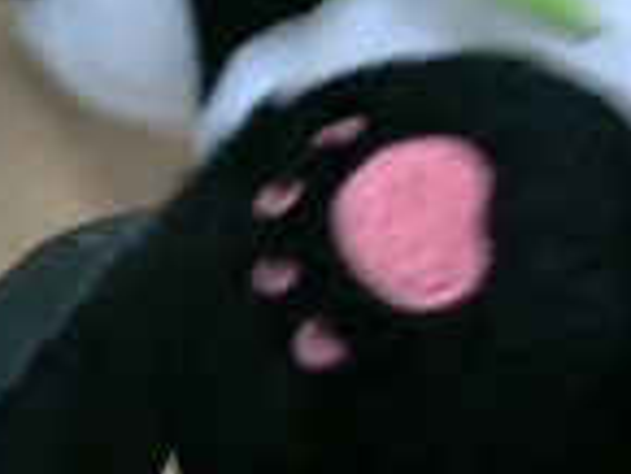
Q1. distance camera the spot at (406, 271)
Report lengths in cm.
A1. 6.7

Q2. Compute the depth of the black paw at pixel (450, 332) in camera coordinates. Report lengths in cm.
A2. 6.5

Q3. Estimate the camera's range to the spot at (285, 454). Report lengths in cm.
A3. 6.7

